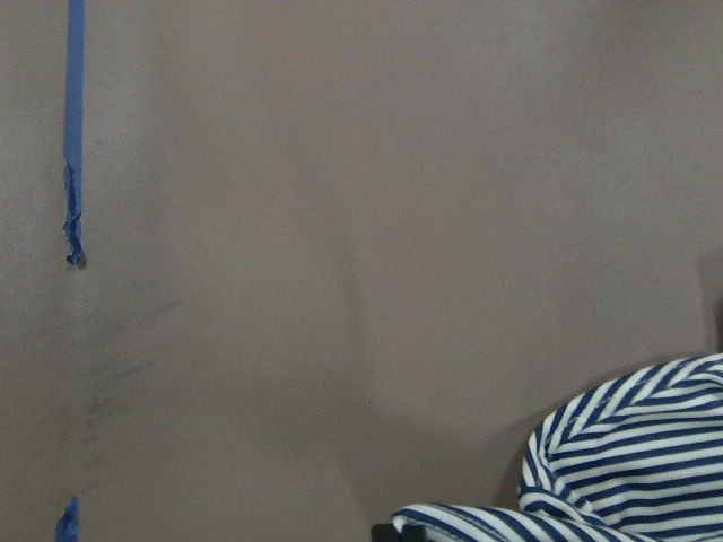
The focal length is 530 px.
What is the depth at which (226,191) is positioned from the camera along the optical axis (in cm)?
25.1

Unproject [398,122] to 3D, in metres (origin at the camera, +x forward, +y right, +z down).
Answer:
(0.253, 0.017, -0.073)

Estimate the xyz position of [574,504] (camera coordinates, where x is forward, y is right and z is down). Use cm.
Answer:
(20.3, 8.2, 8.9)

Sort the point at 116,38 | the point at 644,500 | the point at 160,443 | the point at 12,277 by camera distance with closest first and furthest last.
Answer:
the point at 644,500 < the point at 160,443 < the point at 12,277 < the point at 116,38

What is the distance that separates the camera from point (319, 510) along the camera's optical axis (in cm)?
21.3

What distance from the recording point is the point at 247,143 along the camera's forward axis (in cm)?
25.6

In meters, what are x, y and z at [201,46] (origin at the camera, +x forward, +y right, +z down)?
(0.271, -0.083, -0.117)

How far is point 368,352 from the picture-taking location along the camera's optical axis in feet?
0.74

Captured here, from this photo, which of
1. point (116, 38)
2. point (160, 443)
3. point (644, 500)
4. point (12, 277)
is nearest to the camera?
point (644, 500)

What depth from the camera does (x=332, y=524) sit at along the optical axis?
0.21m

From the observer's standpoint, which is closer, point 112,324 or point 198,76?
point 112,324

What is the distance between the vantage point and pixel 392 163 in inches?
9.76

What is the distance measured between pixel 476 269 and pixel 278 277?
8.9 cm

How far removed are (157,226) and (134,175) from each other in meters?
0.03

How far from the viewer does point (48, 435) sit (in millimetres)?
229

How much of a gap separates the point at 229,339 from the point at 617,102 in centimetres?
21.0

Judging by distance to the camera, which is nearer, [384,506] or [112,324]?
[384,506]

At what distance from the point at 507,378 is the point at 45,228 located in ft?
0.74

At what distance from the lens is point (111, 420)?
8.98 inches

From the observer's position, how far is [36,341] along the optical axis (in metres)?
0.24

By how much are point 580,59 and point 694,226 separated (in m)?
0.10

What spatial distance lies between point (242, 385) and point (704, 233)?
0.21 metres
